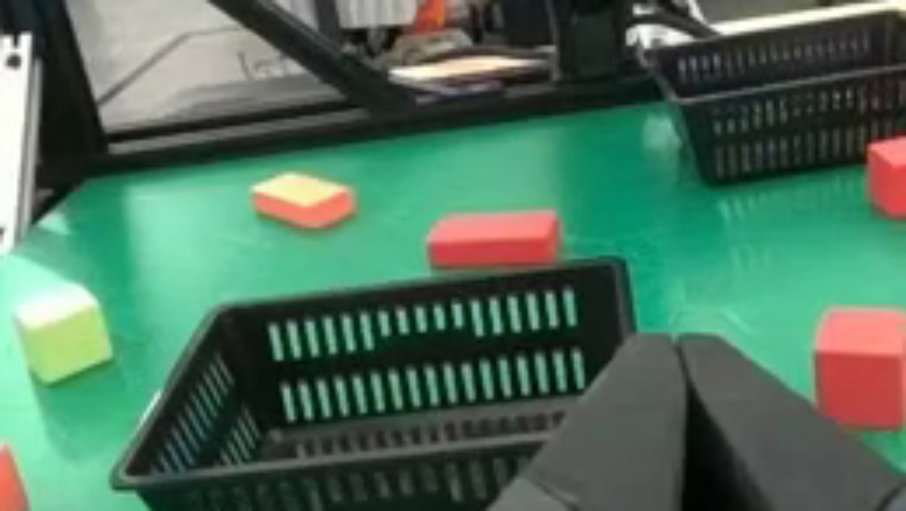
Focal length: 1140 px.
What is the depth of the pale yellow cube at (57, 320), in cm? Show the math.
Real size ≈ 3.8 cm
Edges: (46, 291), (79, 373)
Apparent size = √((79 − 46)² + (373 − 291)²) = 88 px
Depth = focal length × real size ÷ apparent size = 1140 × 3.8 ÷ 88 = 49.2 cm
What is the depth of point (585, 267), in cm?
40.1
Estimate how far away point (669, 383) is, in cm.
9.2
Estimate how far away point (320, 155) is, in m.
0.731
